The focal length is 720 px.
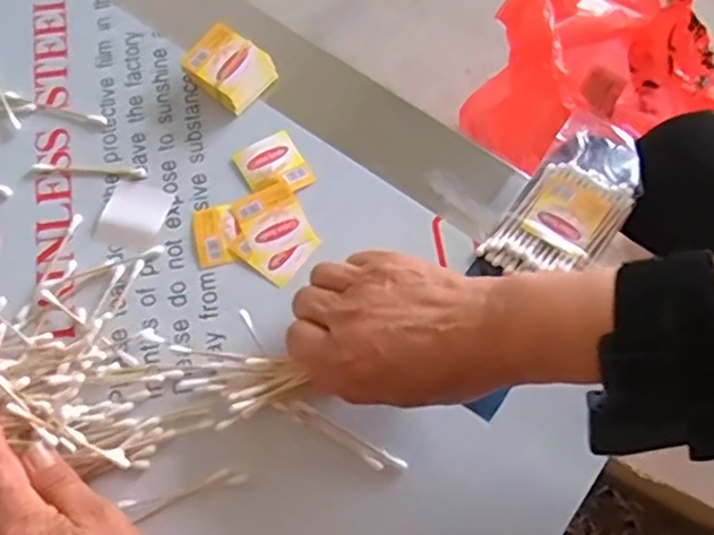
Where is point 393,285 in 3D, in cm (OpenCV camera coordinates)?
(1.9, 0.9, 37.4)

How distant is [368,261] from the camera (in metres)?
0.396

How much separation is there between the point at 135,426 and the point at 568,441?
0.807 ft

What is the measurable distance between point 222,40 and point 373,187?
0.139 metres

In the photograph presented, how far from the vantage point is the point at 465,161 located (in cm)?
46.2

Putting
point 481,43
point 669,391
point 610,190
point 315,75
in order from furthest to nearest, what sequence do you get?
point 481,43, point 315,75, point 610,190, point 669,391

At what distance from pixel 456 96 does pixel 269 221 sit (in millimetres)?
650

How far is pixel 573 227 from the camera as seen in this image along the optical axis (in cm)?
43.8

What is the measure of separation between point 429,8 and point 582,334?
808 mm

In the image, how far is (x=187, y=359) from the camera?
1.393 feet

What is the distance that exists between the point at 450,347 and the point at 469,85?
73.6 cm

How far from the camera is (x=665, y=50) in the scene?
86.5 centimetres

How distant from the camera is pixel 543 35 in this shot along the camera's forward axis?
71.1 centimetres

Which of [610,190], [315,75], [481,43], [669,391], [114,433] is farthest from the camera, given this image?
[481,43]

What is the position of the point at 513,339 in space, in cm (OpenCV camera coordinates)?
(7.4, 3.4, 34.4)

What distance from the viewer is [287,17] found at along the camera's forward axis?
3.543 ft

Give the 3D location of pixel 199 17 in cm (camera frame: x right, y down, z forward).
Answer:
(-11.0, -17.4, 50.5)

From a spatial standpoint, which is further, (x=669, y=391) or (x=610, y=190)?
(x=610, y=190)

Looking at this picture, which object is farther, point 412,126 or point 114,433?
point 412,126

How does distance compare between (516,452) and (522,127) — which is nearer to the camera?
(516,452)

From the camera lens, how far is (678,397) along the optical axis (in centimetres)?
31.5

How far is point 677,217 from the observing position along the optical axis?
468 mm

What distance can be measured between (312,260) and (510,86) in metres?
0.405
